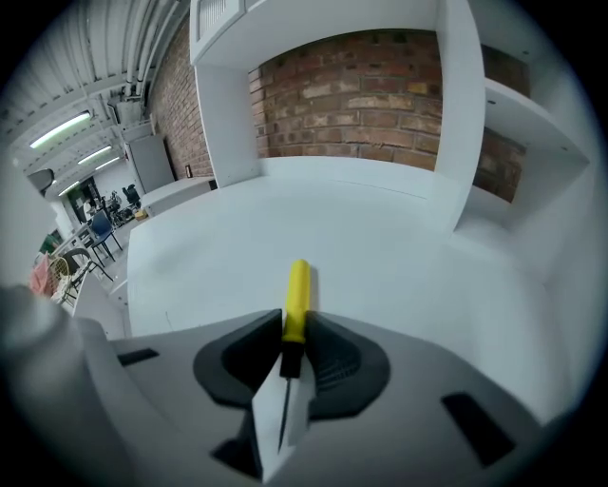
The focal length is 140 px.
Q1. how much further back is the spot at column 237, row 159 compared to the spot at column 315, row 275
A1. 15 in

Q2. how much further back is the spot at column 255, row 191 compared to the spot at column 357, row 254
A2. 10 in

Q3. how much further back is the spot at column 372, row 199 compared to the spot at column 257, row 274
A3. 7 in

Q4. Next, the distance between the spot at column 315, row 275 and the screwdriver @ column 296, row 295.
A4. 2 in

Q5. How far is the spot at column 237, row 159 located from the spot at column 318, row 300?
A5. 25 in

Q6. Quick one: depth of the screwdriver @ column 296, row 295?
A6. 5 in

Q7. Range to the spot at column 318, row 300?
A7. 5 in

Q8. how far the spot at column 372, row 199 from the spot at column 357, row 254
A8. 9 in

